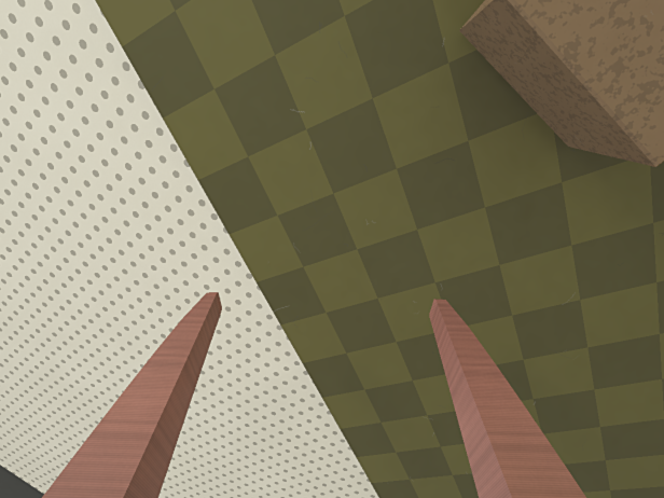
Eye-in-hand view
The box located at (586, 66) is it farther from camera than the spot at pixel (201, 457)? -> No.
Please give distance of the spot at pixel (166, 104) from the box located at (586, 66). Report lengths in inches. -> Roughly 6.5 in.
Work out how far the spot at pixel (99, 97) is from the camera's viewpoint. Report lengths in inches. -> Roughly 6.3 in.
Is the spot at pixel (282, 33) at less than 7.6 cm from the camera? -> No.
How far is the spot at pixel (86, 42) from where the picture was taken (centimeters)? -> Roughly 15.0 cm.
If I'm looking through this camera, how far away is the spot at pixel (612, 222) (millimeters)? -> Roughly 150 mm.
